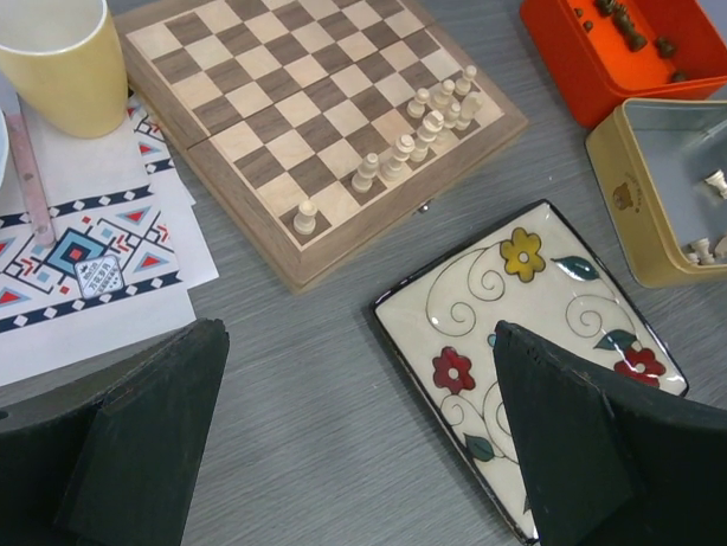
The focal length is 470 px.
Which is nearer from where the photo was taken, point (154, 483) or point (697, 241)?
point (154, 483)

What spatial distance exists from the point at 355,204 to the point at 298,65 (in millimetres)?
145

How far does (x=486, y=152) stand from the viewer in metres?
0.431

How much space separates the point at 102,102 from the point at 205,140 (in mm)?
76

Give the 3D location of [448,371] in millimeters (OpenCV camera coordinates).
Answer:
(66, 77, 362)

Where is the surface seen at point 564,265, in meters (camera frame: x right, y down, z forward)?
(0.182, -0.006, 0.418)

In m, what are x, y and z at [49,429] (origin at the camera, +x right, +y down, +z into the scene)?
(-0.046, 0.023, 0.067)

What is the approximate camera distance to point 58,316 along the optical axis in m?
0.328

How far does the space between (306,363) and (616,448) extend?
0.292 m

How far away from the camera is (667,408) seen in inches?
3.06

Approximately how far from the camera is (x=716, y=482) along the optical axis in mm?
56

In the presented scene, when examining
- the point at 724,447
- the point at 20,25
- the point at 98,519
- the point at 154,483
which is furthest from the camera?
the point at 20,25

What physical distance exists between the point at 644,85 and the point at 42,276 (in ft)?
2.119

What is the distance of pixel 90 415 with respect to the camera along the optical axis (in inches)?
3.03

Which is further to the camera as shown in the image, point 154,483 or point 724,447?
point 154,483

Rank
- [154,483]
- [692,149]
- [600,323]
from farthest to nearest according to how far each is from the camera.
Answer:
[692,149] → [600,323] → [154,483]

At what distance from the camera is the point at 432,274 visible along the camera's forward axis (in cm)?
38.1

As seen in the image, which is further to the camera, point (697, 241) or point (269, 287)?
point (697, 241)

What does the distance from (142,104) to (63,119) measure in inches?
2.48

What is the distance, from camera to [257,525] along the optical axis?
1.020 ft

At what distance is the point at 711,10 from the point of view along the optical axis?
0.636m

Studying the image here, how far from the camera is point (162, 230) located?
1.196 feet

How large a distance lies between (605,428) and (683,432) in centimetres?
2.0
